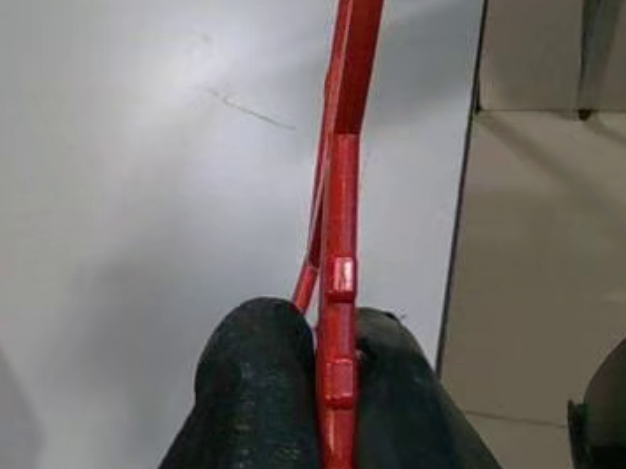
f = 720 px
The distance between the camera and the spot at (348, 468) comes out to 7 centimeters.
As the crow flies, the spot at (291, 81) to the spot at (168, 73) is 7 centimeters.
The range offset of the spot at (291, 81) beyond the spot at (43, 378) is 7 centimeters.
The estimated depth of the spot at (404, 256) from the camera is 28 centimeters.
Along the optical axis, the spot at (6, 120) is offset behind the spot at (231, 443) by 30 centimeters.
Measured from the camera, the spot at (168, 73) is 36 centimeters away.
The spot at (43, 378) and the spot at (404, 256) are 15 centimeters apart.
